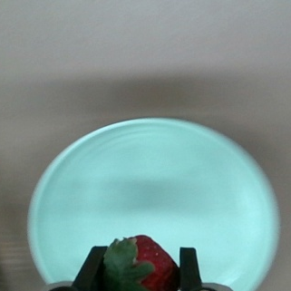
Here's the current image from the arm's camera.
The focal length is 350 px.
> distance camera the red strawberry at (140, 276)
Use centimeters. Tell me briefly.
Roughly 13 cm from the viewpoint.
> Need depth of the pale green plate at (161, 176) from the camera. Use centimeters. Tell me briefly.
29 cm from the camera.
> Looking at this photo, what's the depth of point (204, 90) in centimeters? Tell me briefly.
About 27 cm.
> Not the pixel distance, the real one: how far is the pale green plate at (161, 176) from the red strawberry at (140, 276) in centimeters? Tell me briefly.
I'd say 16 cm.
